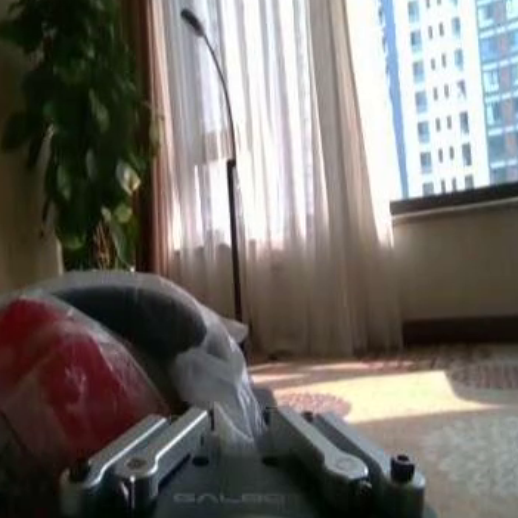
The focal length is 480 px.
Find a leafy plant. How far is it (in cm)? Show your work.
Location: (84, 106)
Endpoints: (8, 118), (136, 85)
Apparent size = √((136 − 8)² + (118 − 85)²) = 132 px
Real size ≈ 59.2 cm
Distance from the camera = focal length × real size / apparent size = 480 × 59.2 / 132 = 215.3 cm
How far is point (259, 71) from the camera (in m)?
2.54
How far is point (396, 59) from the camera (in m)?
2.36
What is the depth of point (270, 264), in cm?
252.0
